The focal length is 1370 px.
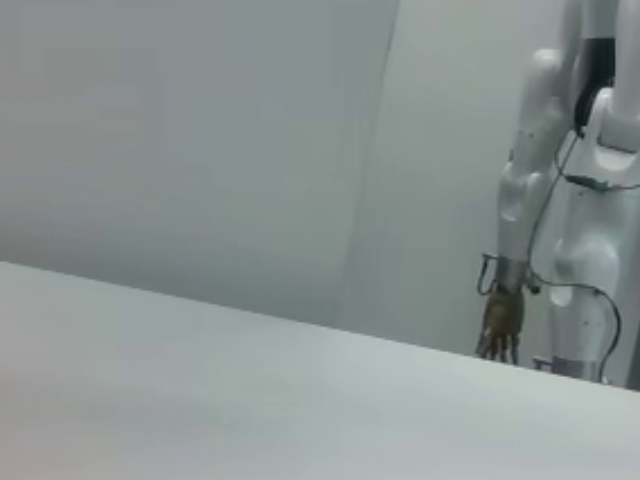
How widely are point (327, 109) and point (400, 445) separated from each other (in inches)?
9.94

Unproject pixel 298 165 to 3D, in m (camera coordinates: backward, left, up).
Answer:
(-0.831, 0.013, 0.045)

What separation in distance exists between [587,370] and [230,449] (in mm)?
1260

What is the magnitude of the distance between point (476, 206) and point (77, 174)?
1.595 m

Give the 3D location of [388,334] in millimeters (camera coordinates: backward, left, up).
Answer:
(-2447, -121, -168)

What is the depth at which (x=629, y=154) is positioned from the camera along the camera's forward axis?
1.768 meters

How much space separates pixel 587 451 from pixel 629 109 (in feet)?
3.763

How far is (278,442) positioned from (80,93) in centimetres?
30.5

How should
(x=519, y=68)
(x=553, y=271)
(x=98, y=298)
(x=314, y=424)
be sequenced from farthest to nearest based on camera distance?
(x=519, y=68), (x=553, y=271), (x=98, y=298), (x=314, y=424)

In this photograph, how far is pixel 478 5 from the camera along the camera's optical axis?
2.319 m

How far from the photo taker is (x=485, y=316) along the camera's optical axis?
2.338 meters

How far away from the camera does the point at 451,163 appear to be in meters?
2.375

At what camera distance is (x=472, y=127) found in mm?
2357

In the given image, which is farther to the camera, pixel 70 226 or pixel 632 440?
pixel 70 226

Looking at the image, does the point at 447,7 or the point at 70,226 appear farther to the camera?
the point at 447,7

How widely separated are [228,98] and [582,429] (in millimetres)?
284

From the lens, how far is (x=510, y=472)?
2.091ft

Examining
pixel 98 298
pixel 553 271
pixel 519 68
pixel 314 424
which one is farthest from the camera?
pixel 519 68

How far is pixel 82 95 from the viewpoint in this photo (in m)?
0.829

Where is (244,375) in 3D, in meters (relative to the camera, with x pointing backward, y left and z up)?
(-0.698, 0.038, -0.069)

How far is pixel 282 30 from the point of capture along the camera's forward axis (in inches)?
32.09

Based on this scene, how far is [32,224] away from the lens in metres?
0.845

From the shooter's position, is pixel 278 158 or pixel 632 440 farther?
pixel 278 158
